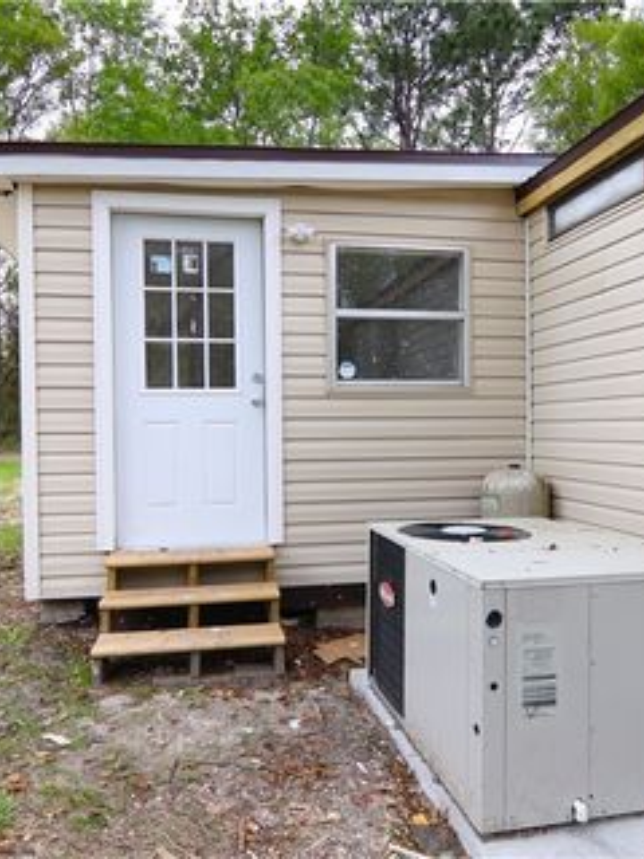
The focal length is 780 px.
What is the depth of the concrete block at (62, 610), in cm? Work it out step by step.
Edges: (38, 612), (87, 612)
Real size ≈ 26.6 cm
Size in pixels = 87 − 38 = 49 px
Depth = focal length × real size ÷ size in pixels = 780 × 26.6 ÷ 49 = 423.4 cm
